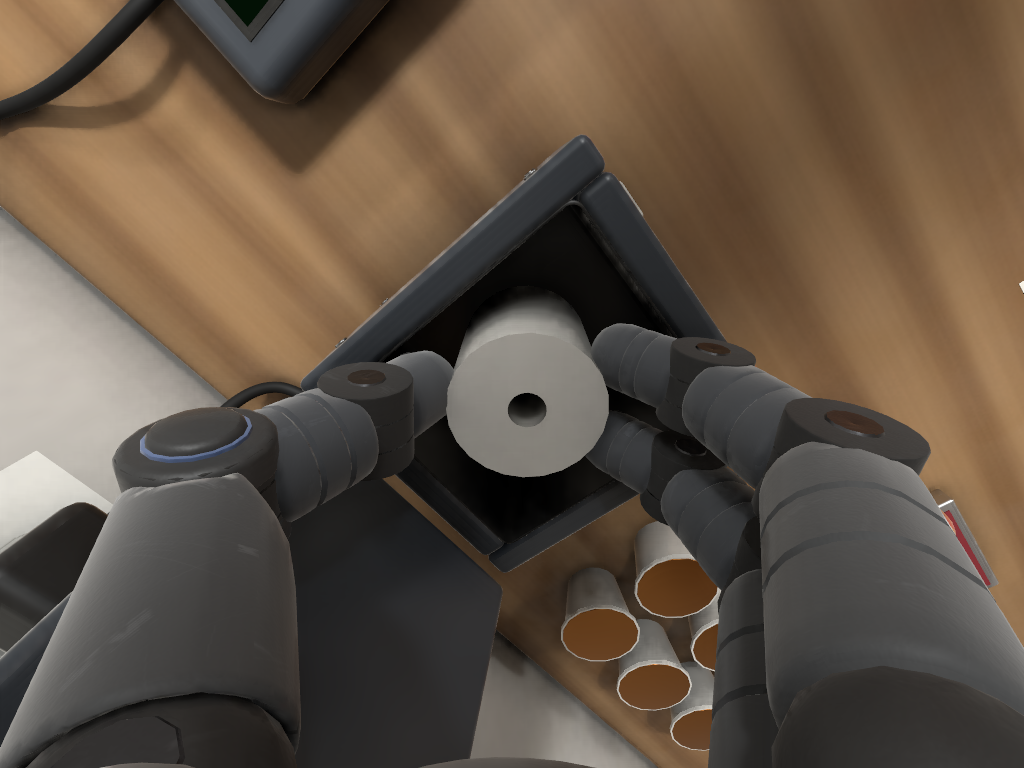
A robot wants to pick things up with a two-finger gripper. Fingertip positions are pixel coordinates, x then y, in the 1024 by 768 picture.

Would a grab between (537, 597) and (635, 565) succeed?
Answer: No

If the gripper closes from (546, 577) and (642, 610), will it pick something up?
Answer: Yes

